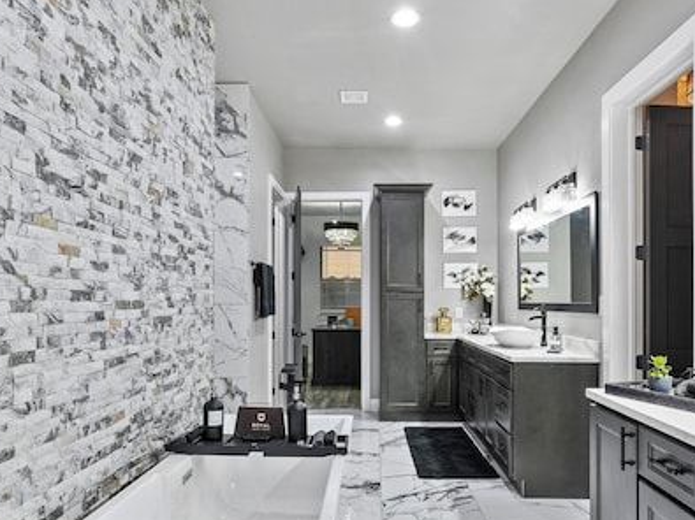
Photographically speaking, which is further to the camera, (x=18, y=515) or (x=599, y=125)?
(x=599, y=125)

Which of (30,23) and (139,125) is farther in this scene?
(139,125)

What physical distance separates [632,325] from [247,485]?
238 centimetres

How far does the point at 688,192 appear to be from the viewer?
287cm

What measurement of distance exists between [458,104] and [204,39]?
2351 mm

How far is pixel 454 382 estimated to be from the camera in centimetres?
514

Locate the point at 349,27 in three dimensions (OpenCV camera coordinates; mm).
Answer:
(19, -1471, 3380)

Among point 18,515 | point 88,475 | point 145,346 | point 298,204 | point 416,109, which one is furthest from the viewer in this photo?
point 416,109

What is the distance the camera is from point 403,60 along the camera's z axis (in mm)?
3811

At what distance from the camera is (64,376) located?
1.58m

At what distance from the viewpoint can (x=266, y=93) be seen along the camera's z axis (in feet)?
14.7

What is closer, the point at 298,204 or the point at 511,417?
the point at 511,417

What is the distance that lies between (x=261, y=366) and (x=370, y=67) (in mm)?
2638

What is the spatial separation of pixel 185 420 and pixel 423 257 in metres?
3.36

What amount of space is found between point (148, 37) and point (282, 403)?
156 inches

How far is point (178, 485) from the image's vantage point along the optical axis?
208cm

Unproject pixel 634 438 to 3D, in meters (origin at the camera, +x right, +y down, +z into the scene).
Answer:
(1.01, 0.63, 1.70)

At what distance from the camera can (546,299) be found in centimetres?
417

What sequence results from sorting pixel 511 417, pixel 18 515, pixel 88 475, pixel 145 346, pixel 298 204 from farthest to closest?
pixel 298 204 > pixel 511 417 > pixel 145 346 > pixel 88 475 > pixel 18 515

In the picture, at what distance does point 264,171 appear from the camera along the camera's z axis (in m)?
4.84

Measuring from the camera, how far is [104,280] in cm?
184

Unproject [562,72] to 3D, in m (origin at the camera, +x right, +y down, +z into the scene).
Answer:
(1.63, -1.40, 3.92)

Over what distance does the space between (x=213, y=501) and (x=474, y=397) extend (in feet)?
9.13
